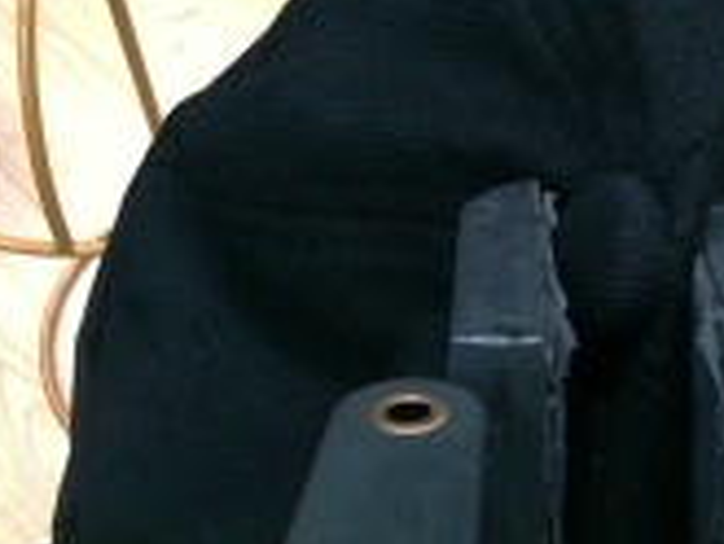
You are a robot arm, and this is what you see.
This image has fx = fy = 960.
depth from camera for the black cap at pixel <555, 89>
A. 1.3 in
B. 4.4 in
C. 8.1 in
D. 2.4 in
B.
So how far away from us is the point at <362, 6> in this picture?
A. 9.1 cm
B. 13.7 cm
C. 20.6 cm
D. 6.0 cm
B.
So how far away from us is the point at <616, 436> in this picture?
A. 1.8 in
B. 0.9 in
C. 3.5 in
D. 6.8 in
C.
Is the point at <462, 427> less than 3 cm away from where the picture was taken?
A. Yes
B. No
B.
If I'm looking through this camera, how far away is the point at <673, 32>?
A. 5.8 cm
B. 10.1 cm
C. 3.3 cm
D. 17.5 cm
B.
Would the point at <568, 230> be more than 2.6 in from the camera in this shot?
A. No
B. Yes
B.
